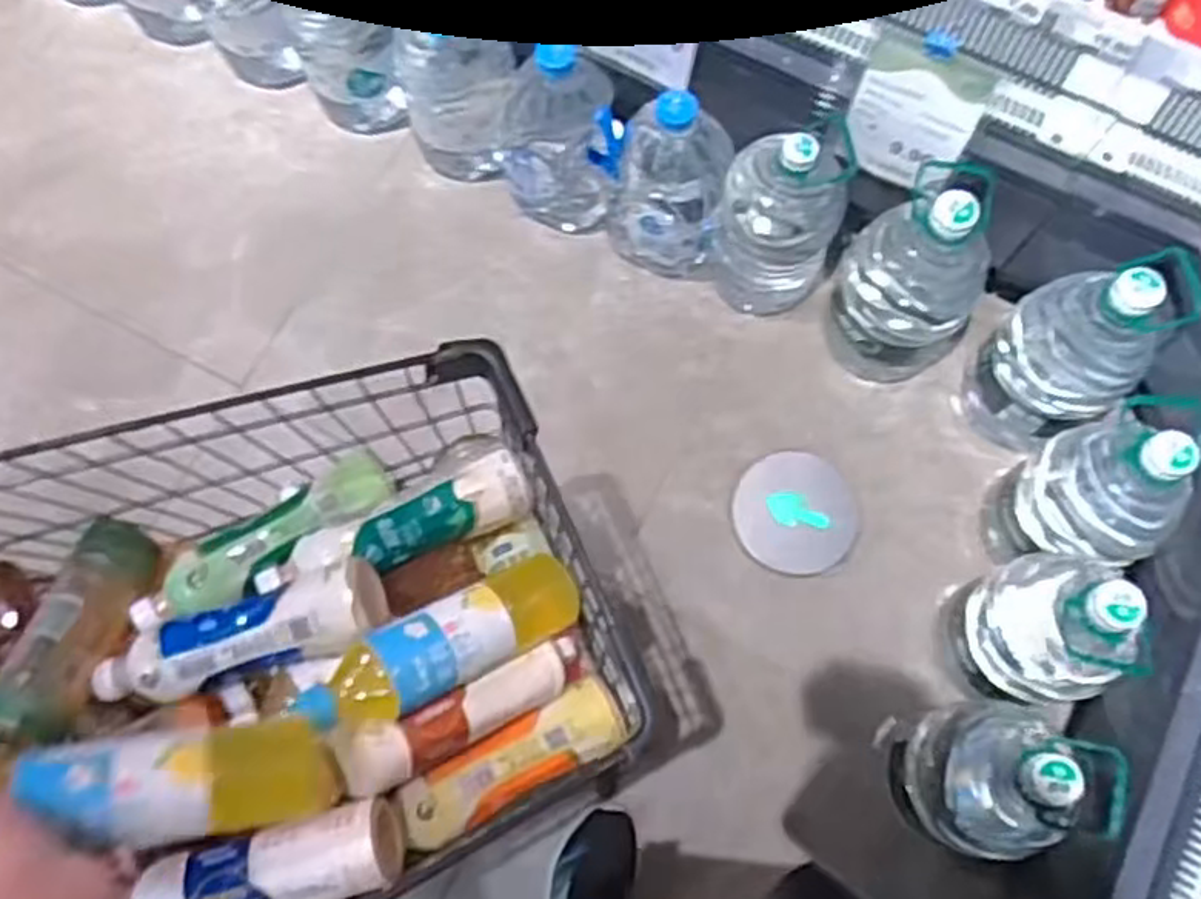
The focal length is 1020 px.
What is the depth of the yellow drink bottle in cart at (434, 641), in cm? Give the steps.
Opposite edges: (301, 717), (575, 580)
Physical size ≈ 22.8 cm
Size in the image = sqrt((575 - 301)^2 + (717 - 580)^2) = 306 px
Distance from the camera = focal length * physical size / size in the image = 1020 * 22.8 / 306 = 76.0 cm
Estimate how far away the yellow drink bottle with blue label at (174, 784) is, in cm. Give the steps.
Opposite edges: (12, 801), (334, 757)
Physical size ≈ 19.8 cm
Size in the image = sqrt((334 - 12)^2 + (801 - 757)^2) = 325 px
Distance from the camera = focal length * physical size / size in the image = 1020 * 19.8 / 325 = 62.1 cm
